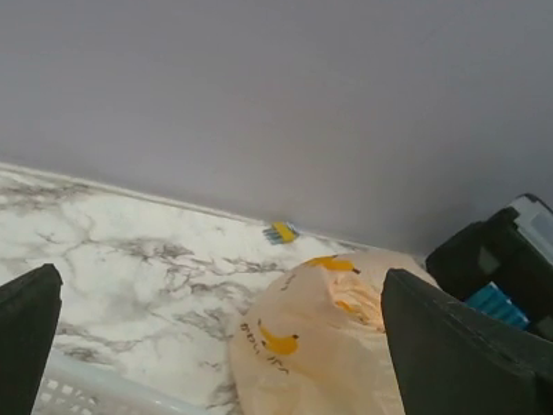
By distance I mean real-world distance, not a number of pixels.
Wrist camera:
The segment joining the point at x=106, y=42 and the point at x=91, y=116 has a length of 0.093 meters.
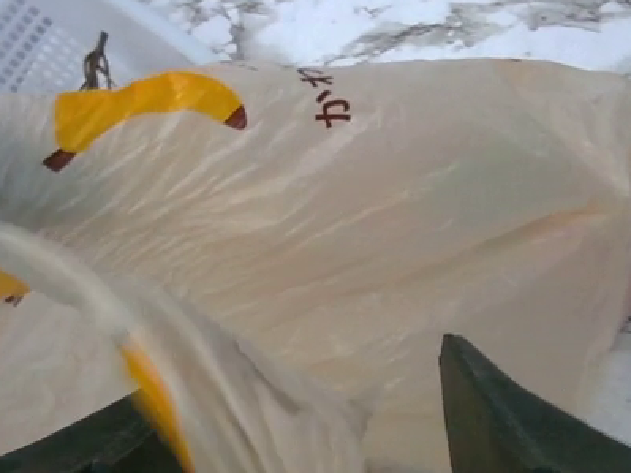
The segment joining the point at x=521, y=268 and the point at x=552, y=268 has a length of 0.015 meters.
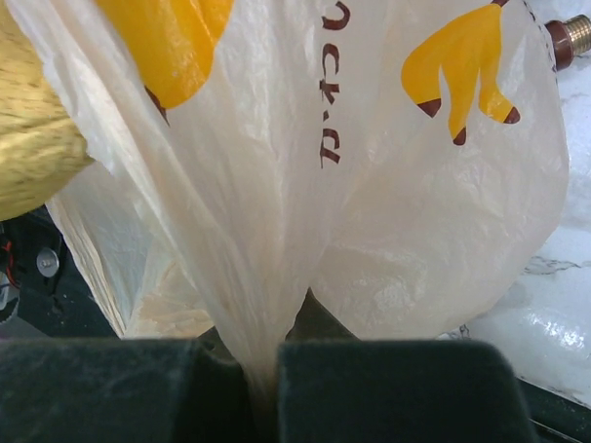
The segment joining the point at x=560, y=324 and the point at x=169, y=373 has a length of 0.271 meters.
